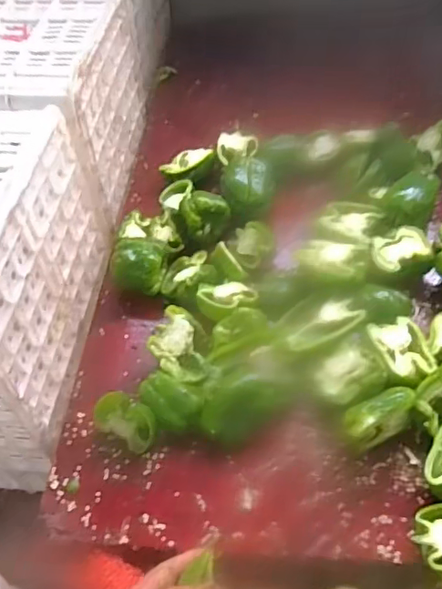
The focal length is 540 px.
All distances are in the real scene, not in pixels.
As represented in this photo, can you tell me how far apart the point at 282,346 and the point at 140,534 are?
0.269 metres

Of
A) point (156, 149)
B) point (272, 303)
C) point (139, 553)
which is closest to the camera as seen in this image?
point (139, 553)

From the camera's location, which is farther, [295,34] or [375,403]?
[295,34]

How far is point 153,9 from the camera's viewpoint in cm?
115.9

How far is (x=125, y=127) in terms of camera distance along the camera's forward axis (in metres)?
0.967

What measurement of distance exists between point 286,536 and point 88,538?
211mm

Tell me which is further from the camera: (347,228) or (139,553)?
(347,228)

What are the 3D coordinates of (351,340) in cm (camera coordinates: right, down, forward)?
(15.4, 5.6, 64.0)

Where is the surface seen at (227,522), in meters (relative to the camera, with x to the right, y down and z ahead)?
(0.007, 0.247, 0.576)

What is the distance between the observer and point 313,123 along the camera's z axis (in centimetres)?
103.3

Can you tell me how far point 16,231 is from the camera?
607mm

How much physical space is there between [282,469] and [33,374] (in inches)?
12.45

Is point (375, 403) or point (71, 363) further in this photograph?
point (71, 363)

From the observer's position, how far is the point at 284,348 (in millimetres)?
662

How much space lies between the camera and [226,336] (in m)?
0.671

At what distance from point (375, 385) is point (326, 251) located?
0.637ft

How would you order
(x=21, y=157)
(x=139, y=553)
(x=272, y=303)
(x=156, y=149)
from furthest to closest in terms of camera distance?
(x=156, y=149)
(x=272, y=303)
(x=21, y=157)
(x=139, y=553)

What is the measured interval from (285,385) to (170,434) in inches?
5.82

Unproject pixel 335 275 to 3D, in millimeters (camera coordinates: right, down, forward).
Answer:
(146, -23, 694)

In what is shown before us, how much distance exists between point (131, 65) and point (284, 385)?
67.1 centimetres

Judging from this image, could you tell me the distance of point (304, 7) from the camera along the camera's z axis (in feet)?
4.365

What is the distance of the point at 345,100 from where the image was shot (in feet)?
3.500

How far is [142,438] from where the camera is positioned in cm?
61.7
